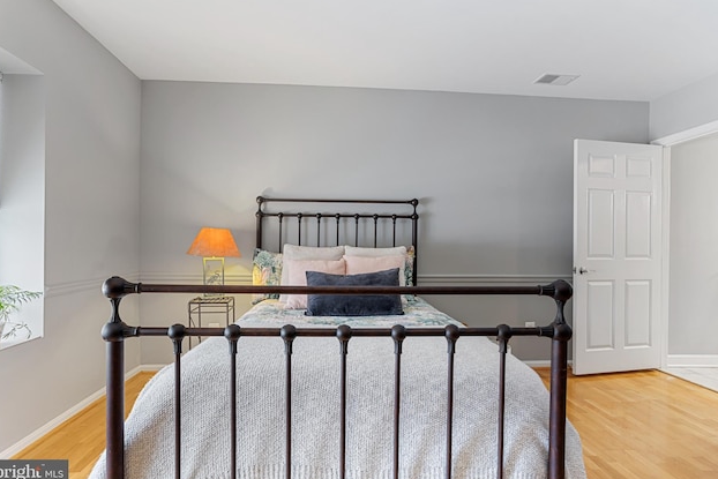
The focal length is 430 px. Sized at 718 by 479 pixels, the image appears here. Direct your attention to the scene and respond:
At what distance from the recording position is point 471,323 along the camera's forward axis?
380 cm

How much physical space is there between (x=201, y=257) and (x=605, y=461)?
310cm

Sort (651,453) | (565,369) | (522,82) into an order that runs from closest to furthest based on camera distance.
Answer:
1. (565,369)
2. (651,453)
3. (522,82)

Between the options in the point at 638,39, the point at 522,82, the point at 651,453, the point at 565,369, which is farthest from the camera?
the point at 522,82

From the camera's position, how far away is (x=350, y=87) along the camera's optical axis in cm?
368

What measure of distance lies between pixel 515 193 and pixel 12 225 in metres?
3.65

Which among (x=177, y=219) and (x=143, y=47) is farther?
(x=177, y=219)

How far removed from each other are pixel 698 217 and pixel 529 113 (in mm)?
1945

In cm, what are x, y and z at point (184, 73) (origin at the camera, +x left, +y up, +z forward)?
(140, 133, 344)

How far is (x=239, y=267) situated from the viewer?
3.64 m

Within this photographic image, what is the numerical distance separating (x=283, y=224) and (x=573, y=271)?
251 centimetres

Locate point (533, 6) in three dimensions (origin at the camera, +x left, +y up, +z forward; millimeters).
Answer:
(-979, 1306, 2415)

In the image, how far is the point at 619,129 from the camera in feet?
13.0

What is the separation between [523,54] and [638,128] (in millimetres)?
1733

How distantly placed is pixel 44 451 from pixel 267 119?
8.83 feet

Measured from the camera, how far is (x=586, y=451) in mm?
2297

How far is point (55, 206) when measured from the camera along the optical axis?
2540 millimetres

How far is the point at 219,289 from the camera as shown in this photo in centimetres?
137

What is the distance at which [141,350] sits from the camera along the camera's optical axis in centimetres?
361

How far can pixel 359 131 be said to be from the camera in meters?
3.70

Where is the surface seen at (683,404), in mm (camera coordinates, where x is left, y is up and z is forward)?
(-2287, -1162, 3040)

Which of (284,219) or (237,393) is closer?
(237,393)

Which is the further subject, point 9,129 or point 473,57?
point 473,57
